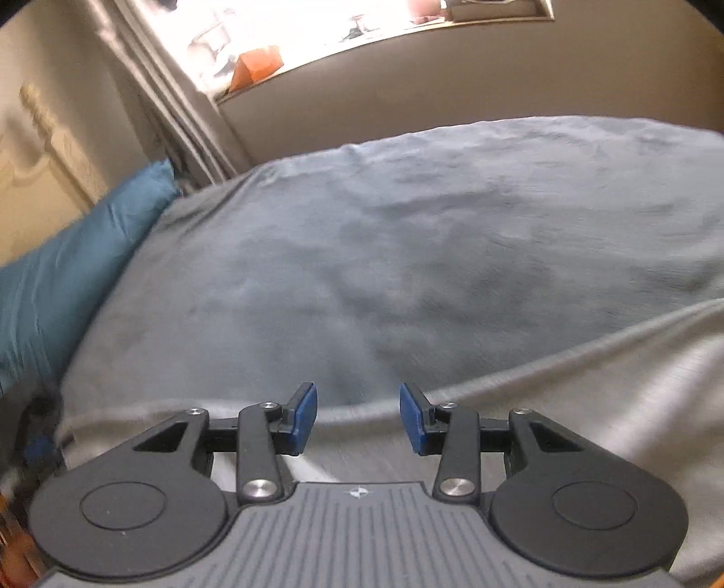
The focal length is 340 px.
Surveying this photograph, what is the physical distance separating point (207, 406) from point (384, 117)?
1.179 metres

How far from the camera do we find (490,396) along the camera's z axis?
0.232 meters

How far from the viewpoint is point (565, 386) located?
0.212 meters

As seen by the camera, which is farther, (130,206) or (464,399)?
(130,206)

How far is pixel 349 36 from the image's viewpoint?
1.338 m

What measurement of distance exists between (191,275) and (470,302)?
44.2 cm

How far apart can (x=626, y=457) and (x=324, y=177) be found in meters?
0.565

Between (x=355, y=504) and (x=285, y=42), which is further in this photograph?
(x=285, y=42)

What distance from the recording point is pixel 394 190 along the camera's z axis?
0.445m

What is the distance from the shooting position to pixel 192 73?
41.07 inches

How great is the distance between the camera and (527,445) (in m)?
0.070

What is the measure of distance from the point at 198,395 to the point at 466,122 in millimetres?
1192

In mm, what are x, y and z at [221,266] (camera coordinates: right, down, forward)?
(-218, -69, 486)

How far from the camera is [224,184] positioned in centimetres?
71.6

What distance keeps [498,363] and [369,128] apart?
46.83 inches

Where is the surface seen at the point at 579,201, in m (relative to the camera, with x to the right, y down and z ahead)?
(0.249, -0.126, 0.317)

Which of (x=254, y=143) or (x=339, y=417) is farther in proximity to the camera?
(x=254, y=143)

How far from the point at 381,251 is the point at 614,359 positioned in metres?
0.263

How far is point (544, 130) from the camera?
1.433ft

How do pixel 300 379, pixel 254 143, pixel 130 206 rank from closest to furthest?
pixel 300 379 → pixel 130 206 → pixel 254 143

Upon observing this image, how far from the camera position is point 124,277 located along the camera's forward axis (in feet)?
2.141

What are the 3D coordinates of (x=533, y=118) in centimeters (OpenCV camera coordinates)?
(30.1, -34.2, 47.2)

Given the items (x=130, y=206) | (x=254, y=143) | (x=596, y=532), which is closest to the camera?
(x=596, y=532)
